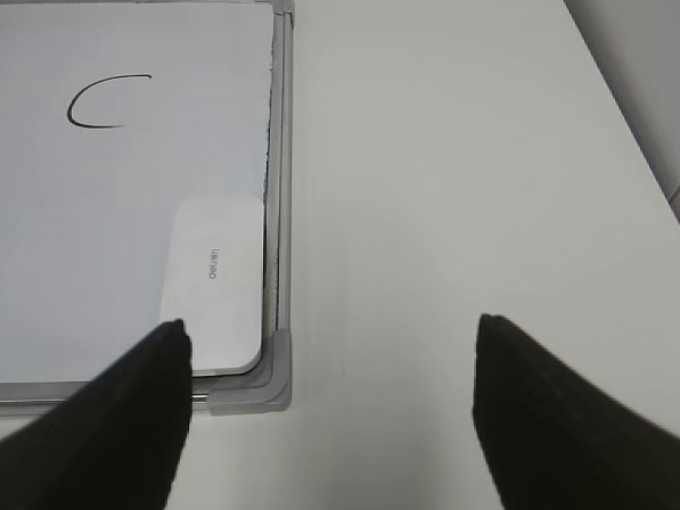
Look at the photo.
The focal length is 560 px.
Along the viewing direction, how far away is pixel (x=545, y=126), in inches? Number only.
18.9
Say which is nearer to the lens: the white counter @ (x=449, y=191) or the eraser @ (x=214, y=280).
eraser
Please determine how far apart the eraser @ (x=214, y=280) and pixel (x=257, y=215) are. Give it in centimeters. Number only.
5.9
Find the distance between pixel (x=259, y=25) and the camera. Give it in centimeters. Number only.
55.4
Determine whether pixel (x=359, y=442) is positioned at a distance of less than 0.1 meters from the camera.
No.
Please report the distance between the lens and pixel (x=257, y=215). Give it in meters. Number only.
0.390
